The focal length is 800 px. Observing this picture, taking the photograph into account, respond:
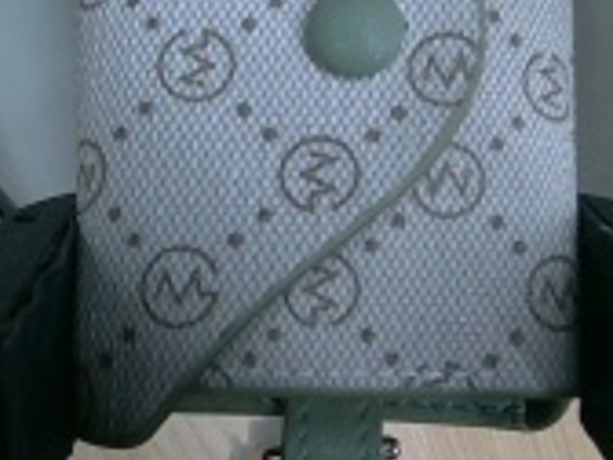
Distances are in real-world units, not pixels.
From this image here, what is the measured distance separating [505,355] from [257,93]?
38mm

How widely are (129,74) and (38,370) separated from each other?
1.22 inches

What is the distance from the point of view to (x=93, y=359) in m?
0.084

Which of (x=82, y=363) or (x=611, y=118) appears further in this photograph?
(x=611, y=118)

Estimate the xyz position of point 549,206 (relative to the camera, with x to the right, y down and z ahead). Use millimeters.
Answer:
(25, -3, 84)

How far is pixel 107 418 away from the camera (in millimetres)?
84

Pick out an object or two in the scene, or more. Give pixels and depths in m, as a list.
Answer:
- woven fabric pouch (319, 89): 0.082 m
- matte green snap button (355, 31): 0.081 m

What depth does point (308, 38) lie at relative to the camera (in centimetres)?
8.2

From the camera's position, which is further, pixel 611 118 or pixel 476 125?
pixel 611 118

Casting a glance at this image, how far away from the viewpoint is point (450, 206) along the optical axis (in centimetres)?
8.3

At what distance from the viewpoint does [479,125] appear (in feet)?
0.272

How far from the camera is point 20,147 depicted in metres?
0.113

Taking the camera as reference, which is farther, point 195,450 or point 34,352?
point 195,450

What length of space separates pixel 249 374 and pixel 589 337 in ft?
0.122

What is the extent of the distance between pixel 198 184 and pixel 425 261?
0.025 metres

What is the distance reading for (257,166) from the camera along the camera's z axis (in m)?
0.082

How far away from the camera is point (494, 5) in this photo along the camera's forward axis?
0.083m

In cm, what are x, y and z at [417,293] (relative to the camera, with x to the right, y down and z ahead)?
(1.1, 0.7, 8.4)
